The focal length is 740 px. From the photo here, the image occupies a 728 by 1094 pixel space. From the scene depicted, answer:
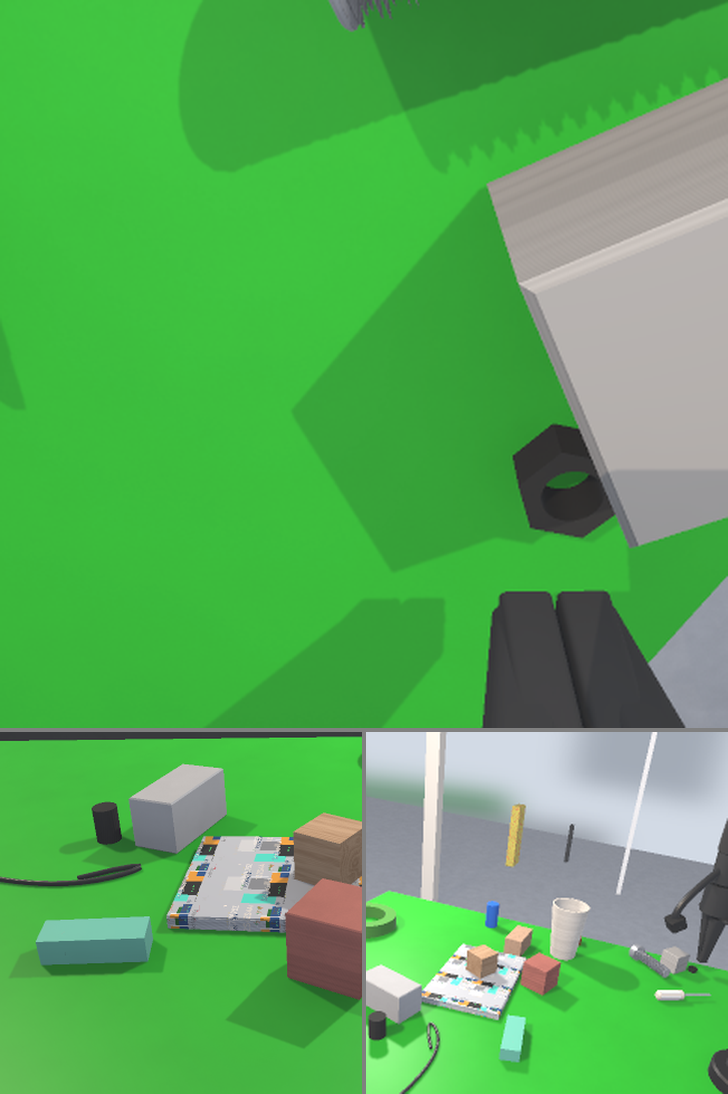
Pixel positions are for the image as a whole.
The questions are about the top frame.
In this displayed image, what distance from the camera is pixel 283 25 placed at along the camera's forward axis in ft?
0.313

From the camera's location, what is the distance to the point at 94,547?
0.465ft

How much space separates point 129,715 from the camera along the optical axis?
0.165 metres

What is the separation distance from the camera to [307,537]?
13.8 centimetres

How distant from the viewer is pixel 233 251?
0.111 metres

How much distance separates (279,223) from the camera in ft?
0.356

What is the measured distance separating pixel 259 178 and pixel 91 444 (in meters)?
0.057

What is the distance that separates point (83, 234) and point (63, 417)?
3.4 cm

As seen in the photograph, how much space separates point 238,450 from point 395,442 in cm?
2.7

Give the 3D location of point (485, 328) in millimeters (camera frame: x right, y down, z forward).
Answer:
(19, -6, 115)

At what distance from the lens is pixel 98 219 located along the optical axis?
11.0 cm

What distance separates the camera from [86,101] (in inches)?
4.01

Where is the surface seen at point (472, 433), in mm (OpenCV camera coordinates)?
(18, 12, 125)

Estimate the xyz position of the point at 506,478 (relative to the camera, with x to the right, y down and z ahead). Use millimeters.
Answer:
(25, 20, 129)

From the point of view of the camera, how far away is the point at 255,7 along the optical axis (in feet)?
0.310
